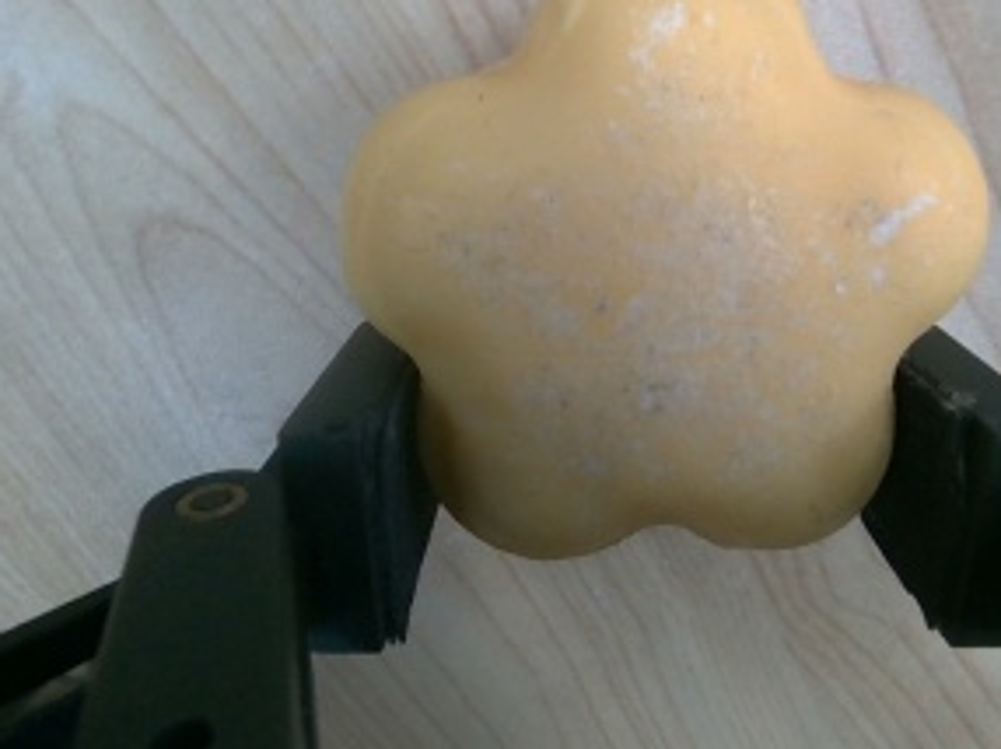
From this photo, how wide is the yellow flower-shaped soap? 5.8 centimeters
